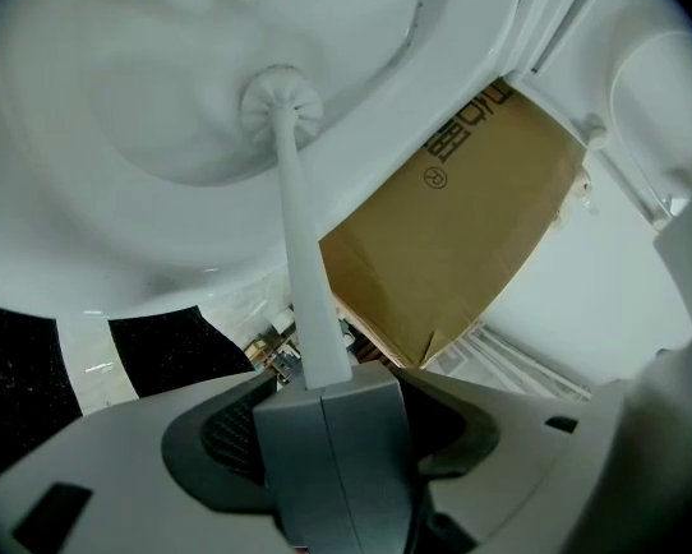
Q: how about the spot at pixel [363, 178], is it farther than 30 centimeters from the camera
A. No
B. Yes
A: A
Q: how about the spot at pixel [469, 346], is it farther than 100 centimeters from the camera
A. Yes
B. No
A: A
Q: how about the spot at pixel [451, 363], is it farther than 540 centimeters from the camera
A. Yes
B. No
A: B
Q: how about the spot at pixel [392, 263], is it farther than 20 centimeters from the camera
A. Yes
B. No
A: A
